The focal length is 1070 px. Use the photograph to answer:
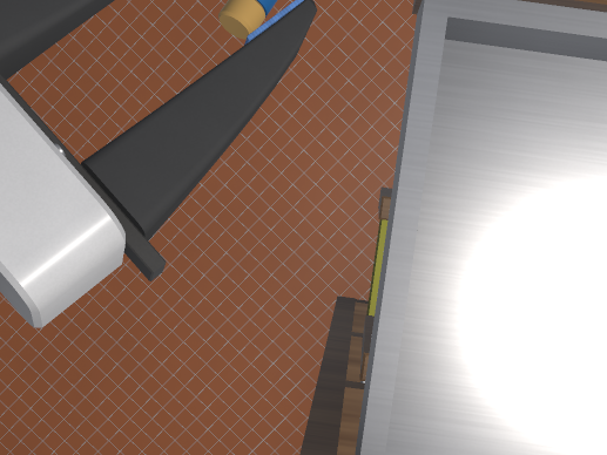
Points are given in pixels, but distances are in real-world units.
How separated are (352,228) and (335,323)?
10.3cm

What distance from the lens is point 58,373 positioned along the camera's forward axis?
67.2 centimetres

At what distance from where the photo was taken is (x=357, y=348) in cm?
53.6

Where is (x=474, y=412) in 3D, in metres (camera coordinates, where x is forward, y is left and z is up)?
(0.422, -0.068, -0.074)

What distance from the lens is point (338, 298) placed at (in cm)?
64.6

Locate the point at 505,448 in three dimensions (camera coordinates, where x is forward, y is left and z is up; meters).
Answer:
(0.422, -0.081, -0.088)

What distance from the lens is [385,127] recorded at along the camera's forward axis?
64.5 centimetres

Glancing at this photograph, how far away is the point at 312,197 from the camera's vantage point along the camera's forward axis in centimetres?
65.1

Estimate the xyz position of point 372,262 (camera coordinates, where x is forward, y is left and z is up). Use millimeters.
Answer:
(652, -42, -21)

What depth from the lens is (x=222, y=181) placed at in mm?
654

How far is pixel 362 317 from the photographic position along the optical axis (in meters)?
0.644

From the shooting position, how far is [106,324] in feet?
2.188

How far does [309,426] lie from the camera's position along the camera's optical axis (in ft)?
1.193
